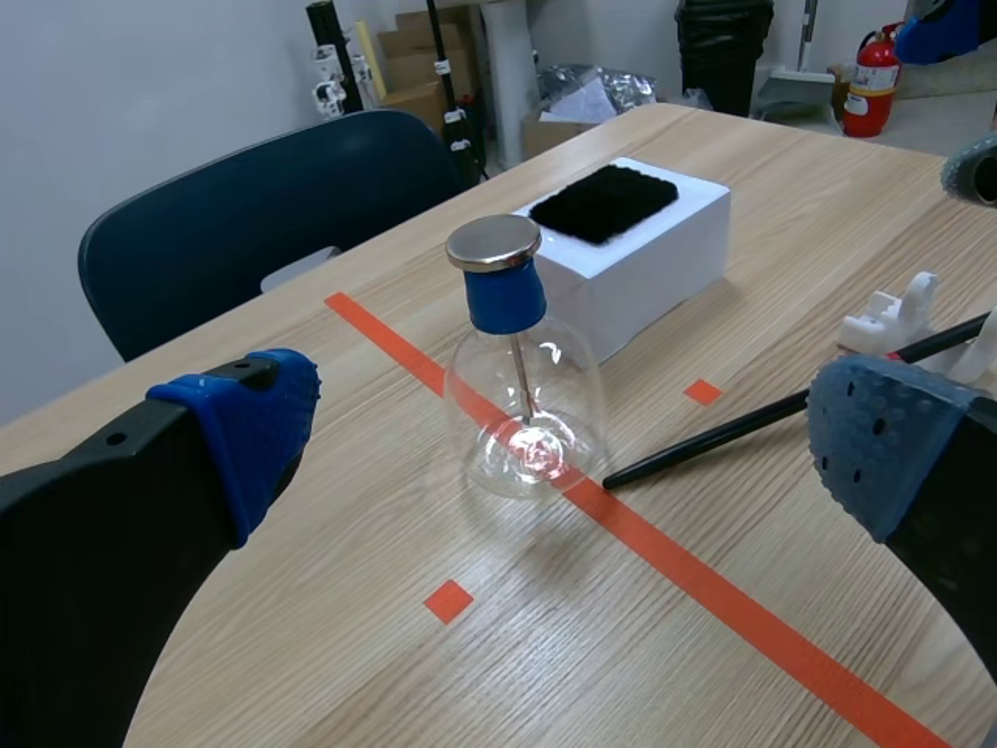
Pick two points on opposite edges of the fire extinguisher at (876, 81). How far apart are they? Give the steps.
Actual size: about 16.5 cm
Edges: (852, 75), (895, 86)
Apparent size = sqrt((895 - 852)^2 + (86 - 75)^2) = 44 px
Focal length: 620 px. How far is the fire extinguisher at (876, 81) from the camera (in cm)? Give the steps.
Depth = focal length * actual size / apparent size = 620 * 16.5 / 44 = 232.5 cm
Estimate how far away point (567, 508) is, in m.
0.360
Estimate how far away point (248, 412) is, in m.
0.095
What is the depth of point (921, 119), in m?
2.458
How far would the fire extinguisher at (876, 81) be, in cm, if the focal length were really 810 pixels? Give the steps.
Depth = focal length * actual size / apparent size = 810 * 16.5 / 44 = 303.8 cm
